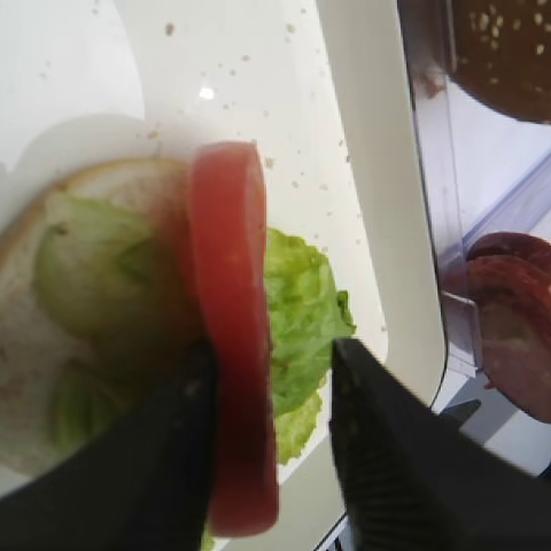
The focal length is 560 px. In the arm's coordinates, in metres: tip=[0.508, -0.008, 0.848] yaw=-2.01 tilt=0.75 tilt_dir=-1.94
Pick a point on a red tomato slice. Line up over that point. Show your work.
Red tomato slice: pixel (229, 188)
Where the gripper would land: (203, 336)
Offset right in the picture ≈ -0.004 m
Offset up in the picture ≈ 0.041 m
Picture right, in the arm's axes = (cos(yaw), sin(yaw)) = (cos(-2.01), sin(-2.01)) = (-0.425, -0.905)
Picture up, in the arm's axes = (-sin(yaw), cos(yaw)) = (0.905, -0.425)
Move = offset right × picture right + offset up × picture up = -0.004 × (-0.425, -0.905) + 0.041 × (0.905, -0.425) = (0.039, -0.014) m
Goal = tip + move = (0.508, -0.008) + (0.039, -0.014) = (0.547, -0.022) m
Length of the move = √(0.039² + (-0.014)²) = 0.041 m
Already lined up (within 0.02 m)? 0.041 ≥ 0.02, so no
